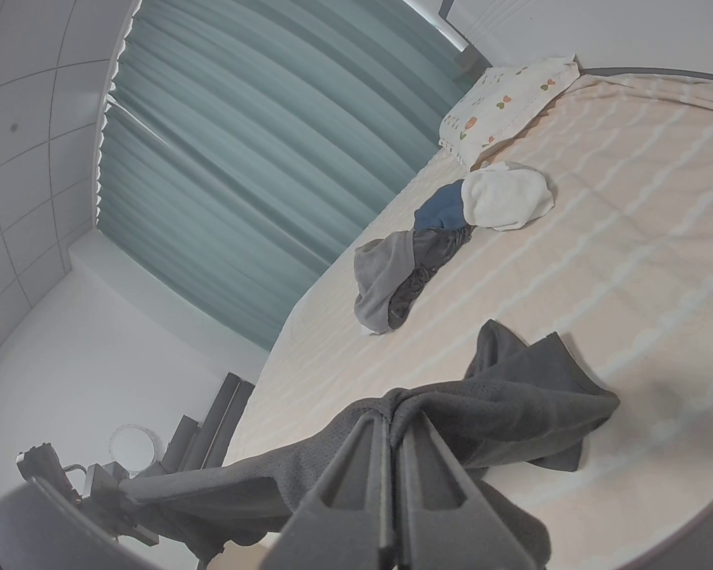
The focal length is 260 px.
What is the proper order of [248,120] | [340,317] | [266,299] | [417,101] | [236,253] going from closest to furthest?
[340,317]
[417,101]
[248,120]
[236,253]
[266,299]

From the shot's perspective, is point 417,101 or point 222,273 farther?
point 222,273

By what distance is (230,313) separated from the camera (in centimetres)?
276.2

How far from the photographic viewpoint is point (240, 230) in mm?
2053

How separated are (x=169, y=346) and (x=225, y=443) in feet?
3.985

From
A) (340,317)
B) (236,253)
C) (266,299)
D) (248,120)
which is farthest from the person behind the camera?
(266,299)

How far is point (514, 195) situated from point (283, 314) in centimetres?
250.6

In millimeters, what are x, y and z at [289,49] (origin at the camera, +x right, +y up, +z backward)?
(-439, 1378, -1165)

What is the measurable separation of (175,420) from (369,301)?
116.54 inches

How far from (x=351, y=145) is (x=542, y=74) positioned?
1.220 metres

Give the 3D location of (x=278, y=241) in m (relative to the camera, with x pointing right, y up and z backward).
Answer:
(-0.641, 0.345, -2.053)

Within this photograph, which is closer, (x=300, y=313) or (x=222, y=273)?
(x=300, y=313)

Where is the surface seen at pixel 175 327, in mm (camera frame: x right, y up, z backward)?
(-2026, -479, -2570)

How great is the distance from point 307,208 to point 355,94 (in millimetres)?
845

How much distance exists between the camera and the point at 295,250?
2079mm

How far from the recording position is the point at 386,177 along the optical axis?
1586 mm

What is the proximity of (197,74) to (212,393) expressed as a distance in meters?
2.962

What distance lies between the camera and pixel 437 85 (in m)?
1.185

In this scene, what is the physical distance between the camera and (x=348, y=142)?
1.484 meters

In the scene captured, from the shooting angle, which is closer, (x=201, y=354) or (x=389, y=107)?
(x=389, y=107)

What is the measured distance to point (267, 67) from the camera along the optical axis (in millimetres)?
1243

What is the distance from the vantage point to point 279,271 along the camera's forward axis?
7.402 ft

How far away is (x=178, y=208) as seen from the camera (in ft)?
6.598
